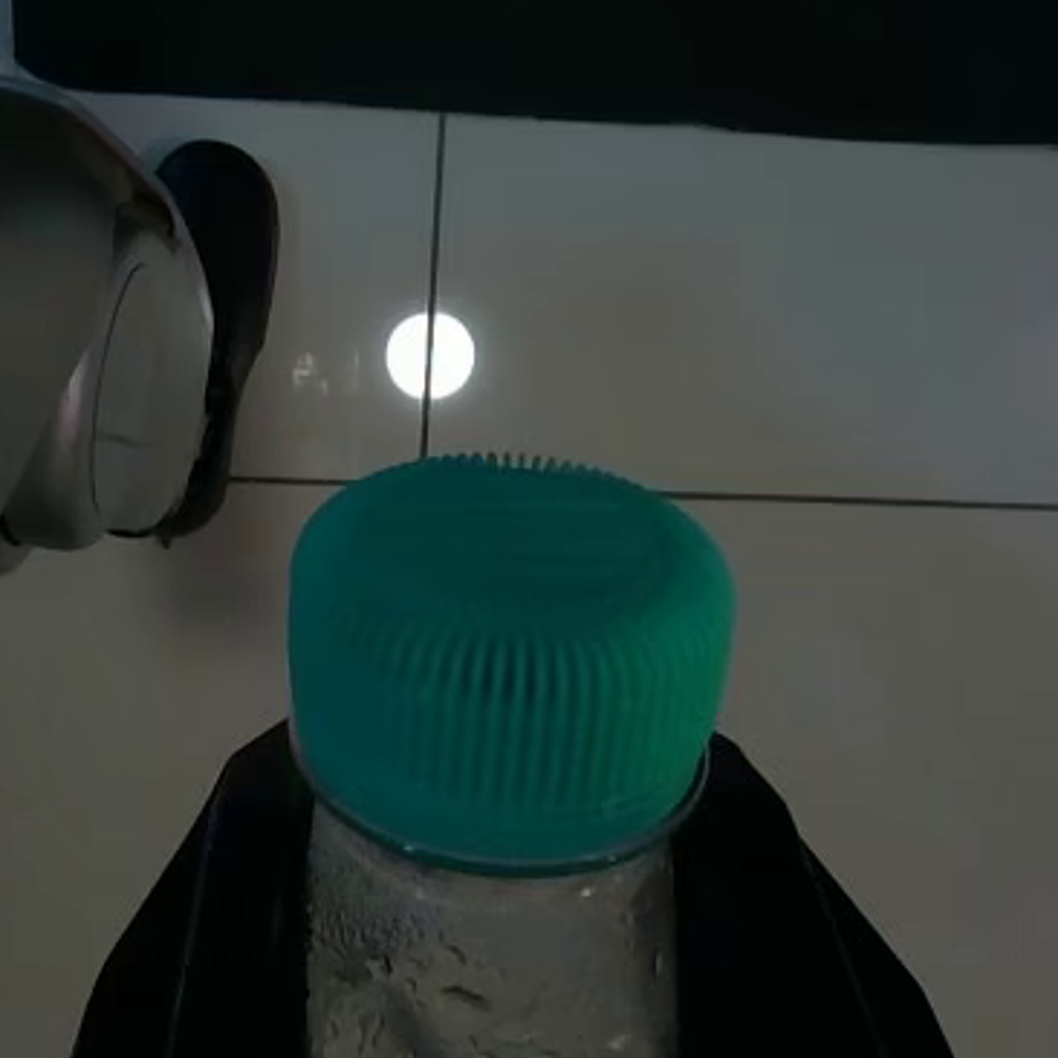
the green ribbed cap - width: 0.028 m
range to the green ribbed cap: 0.068 m
